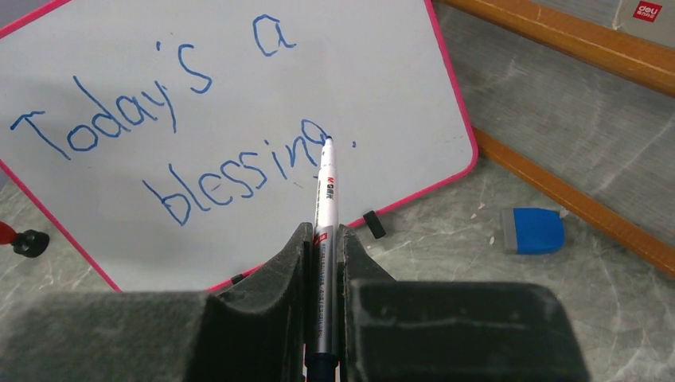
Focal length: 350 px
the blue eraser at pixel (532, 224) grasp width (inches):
2
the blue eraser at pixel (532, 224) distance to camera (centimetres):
33
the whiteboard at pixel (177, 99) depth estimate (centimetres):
31
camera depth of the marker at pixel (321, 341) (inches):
4
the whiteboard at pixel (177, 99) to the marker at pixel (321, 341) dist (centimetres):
29
